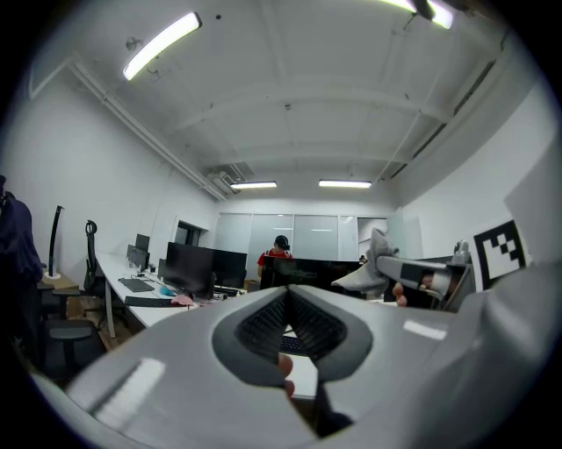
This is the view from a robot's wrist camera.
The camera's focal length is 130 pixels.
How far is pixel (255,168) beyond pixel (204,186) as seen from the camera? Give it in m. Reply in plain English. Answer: 0.63 m.
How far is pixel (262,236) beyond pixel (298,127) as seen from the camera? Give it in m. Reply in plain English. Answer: 1.22 m.
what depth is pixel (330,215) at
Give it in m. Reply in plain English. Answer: 3.37 m from the camera.
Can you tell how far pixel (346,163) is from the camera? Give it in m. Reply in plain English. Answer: Close to 3.16 m.
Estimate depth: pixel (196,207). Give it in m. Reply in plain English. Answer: Depth: 3.32 m.
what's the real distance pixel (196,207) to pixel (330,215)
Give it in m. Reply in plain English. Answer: My estimate is 3.70 m.
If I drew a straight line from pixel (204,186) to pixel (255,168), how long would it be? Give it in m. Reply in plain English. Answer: Close to 1.57 m.
